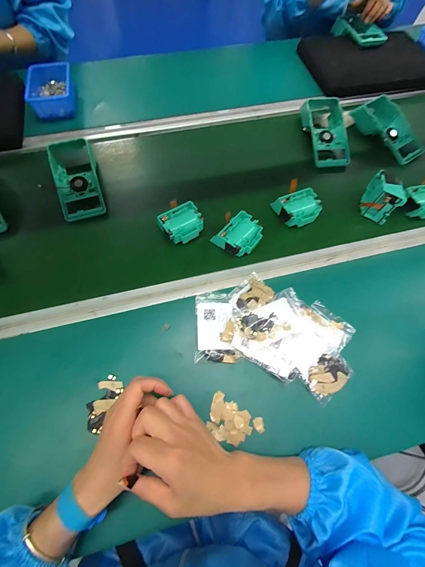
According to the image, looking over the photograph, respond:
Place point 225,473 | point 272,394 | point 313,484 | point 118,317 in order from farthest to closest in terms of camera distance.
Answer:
point 118,317, point 272,394, point 313,484, point 225,473

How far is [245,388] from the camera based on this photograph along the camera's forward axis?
387 mm

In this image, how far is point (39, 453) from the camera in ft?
1.601

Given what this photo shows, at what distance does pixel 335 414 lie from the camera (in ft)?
1.247

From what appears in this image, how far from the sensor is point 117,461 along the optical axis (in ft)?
0.892

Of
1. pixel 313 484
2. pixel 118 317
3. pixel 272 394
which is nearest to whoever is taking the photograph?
pixel 313 484

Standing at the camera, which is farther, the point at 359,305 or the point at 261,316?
the point at 359,305

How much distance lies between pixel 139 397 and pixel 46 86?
2.522 feet

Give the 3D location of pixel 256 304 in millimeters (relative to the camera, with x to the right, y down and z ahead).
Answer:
(74, 35, 430)

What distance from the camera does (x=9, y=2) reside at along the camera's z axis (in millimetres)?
613

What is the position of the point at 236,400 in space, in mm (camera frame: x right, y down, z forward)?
(36, 177, 381)

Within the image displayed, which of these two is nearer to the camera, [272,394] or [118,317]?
[272,394]

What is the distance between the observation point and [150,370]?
15.50 inches

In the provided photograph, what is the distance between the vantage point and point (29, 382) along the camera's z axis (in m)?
0.462

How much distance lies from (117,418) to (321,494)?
24.5 cm

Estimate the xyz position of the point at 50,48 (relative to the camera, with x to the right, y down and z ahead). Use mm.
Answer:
(-449, -649, 698)

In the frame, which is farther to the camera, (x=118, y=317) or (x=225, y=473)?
(x=118, y=317)

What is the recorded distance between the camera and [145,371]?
393 millimetres

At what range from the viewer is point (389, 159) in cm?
62.5

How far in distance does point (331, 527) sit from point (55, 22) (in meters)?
1.183

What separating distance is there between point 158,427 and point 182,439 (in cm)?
2.8

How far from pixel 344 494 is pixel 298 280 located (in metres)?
0.303

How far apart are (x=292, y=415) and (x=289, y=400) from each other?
20 mm
